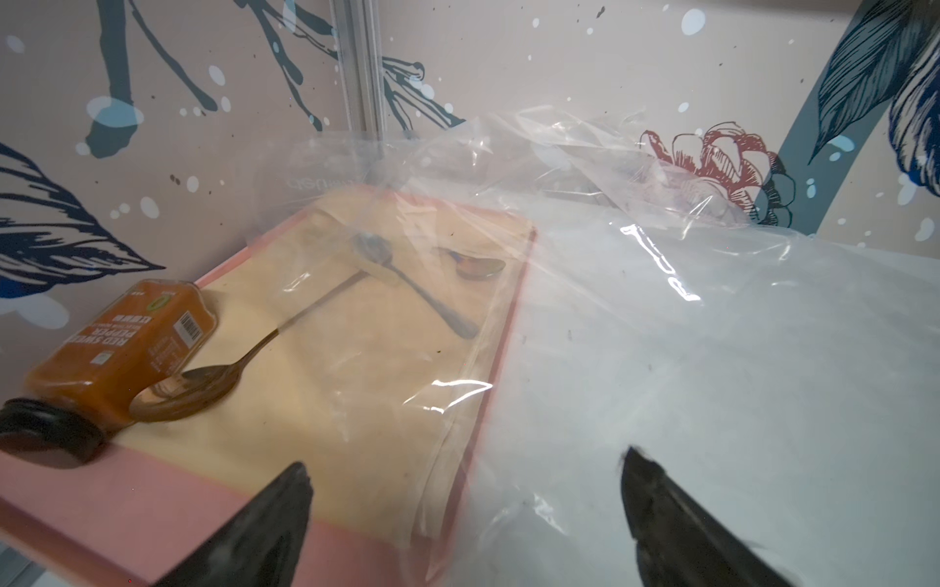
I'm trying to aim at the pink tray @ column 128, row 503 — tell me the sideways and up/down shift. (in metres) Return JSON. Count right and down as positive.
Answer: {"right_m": -0.173, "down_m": 0.080}
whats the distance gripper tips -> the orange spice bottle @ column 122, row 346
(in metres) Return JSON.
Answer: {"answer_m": 0.231}
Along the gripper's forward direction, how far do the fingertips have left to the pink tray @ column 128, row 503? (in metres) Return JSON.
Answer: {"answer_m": 0.041}
